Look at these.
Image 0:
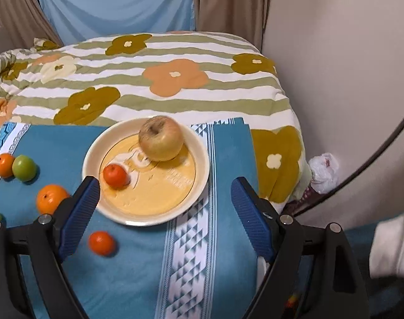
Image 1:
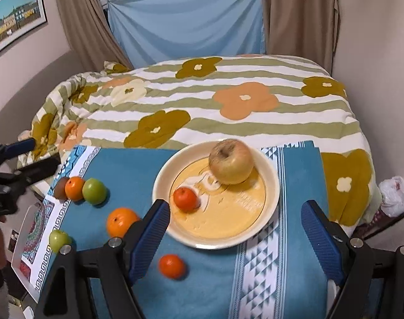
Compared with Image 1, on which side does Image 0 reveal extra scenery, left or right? Right
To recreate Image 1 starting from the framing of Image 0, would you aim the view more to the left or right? Left
